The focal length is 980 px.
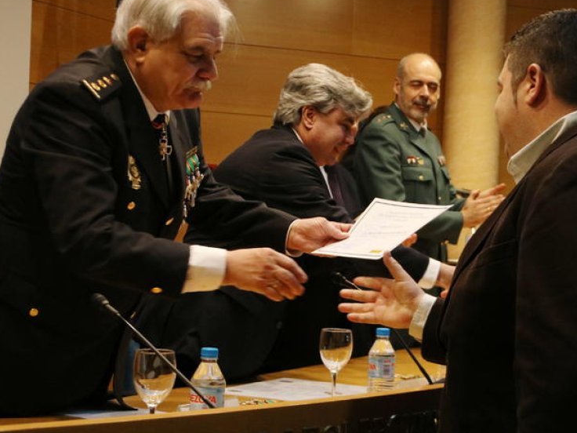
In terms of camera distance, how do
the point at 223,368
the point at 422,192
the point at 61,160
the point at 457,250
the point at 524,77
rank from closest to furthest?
the point at 524,77, the point at 61,160, the point at 223,368, the point at 422,192, the point at 457,250

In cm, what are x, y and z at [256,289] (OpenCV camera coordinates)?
(-7, 16, 216)

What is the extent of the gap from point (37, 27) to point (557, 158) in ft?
14.4

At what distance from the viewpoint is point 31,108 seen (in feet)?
6.80

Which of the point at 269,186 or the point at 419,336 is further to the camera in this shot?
the point at 269,186

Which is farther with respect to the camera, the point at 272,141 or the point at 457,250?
the point at 457,250

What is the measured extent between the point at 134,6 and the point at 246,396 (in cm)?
96

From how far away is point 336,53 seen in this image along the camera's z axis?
21.8ft

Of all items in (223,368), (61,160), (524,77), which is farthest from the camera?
(223,368)

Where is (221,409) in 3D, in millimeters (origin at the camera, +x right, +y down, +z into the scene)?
(-124, 360, 1843)

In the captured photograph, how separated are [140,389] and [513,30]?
17.8ft

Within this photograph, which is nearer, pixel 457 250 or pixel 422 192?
pixel 422 192

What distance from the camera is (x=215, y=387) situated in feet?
7.31

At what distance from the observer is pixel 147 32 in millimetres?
2226

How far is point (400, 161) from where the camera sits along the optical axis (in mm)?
4659

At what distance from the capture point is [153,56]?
2.23 m

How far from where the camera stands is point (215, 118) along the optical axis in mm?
6355

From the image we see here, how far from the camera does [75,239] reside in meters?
1.97

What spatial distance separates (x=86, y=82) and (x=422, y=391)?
104 cm

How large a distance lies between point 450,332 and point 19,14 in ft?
13.7

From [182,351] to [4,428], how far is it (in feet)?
3.90

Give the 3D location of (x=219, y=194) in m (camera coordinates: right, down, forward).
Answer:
(-0.19, -0.06, 2.72)

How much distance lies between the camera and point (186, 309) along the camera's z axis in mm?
2788
